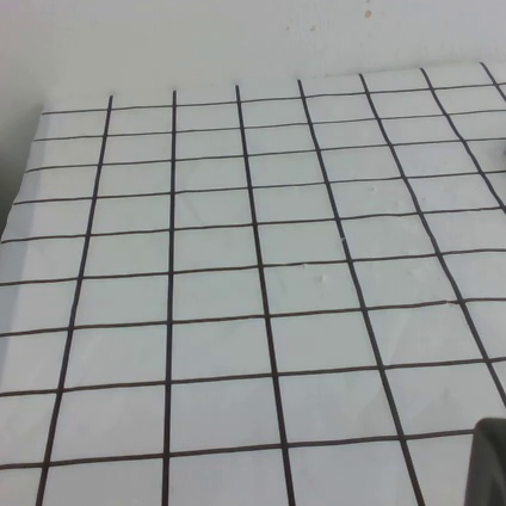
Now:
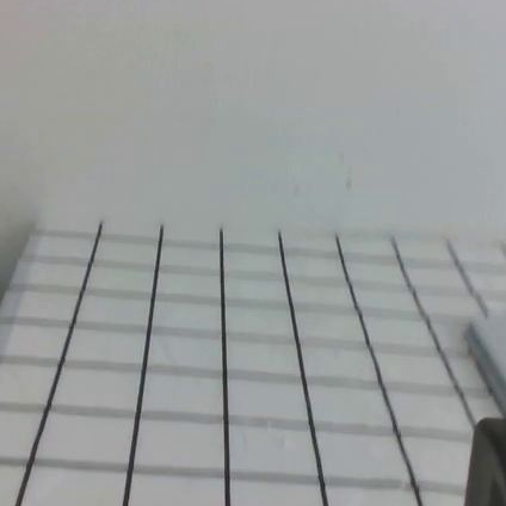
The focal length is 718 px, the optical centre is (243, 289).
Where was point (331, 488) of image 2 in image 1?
[373, 312]
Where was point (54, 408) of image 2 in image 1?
[87, 277]
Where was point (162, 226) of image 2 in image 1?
[175, 91]
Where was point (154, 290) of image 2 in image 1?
[173, 155]
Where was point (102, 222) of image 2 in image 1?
[111, 96]
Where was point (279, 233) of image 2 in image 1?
[299, 80]
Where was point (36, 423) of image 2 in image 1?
[71, 291]
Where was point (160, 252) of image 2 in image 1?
[175, 117]
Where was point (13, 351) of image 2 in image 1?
[38, 232]
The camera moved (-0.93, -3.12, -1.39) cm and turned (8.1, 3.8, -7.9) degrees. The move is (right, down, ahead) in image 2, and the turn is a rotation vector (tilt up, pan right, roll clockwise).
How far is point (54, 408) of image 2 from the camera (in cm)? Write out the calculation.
Same point in image 1: (87, 277)
Lens distortion: small
Corrected for the turn = (87, 277) rotated by (-8.1, -3.8, 7.9) degrees = (32, 354)
Shift in y = 354 - 408 = -54 px
Pixels from centre = 354 - 289 = 65 px
Depth = (focal length × move down - pixels from centre × move ahead) / shift = (718 × (-3.12) - 65 × (-1.39)) / (-54) = (-2240.16 - (-90.35)) / (-54) = -2149.81 / (-54) = 39.8 cm
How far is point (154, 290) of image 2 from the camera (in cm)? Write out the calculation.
Same point in image 1: (173, 155)
Lens distortion: small
Corrected for the turn = (173, 155) rotated by (-8.1, -3.8, 7.9) degrees = (138, 246)
Shift in y = 246 - 290 = -44 px
Pixels from centre = 246 - 289 = -43 px
Depth = (focal length × move down - pixels from centre × move ahead) / shift = (718 × (-3.12) - (-43) × (-1.39)) / (-44) = (-2240.16 - 59.77) / (-44) = -2299.93 / (-44) = 52.3 cm
